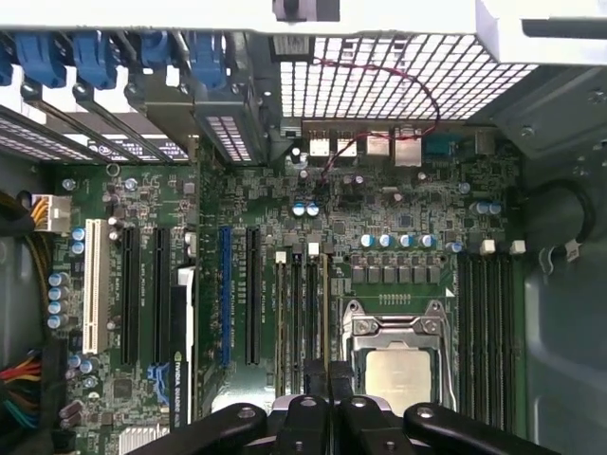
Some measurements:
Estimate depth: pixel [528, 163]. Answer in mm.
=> 253mm
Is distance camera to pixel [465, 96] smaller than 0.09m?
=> No
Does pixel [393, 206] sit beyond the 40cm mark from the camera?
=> No
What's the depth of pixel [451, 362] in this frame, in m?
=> 0.255m
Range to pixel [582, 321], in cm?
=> 21.2cm
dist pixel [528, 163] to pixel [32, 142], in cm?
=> 30.5cm
